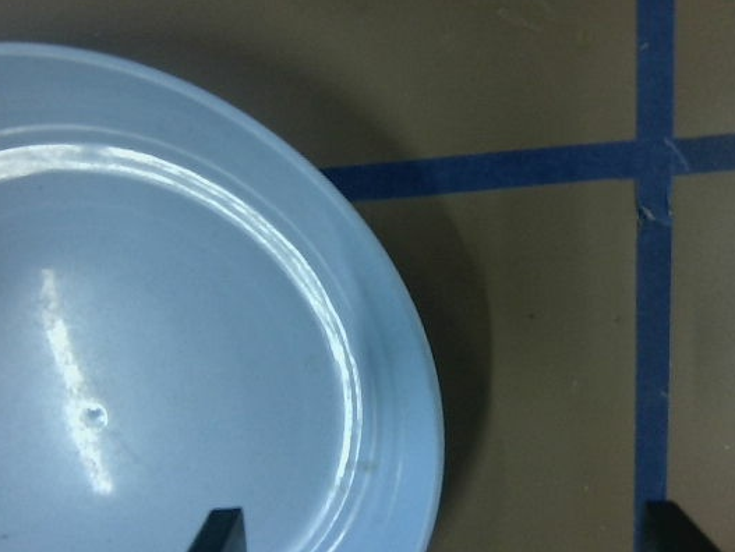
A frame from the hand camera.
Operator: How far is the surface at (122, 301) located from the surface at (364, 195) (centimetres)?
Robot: Just about 7.3 centimetres.
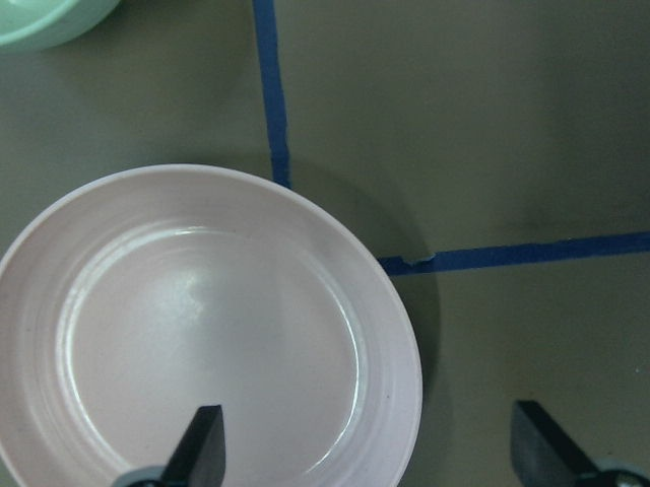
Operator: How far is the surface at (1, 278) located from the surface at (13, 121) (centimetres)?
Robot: Just about 8.2 centimetres.
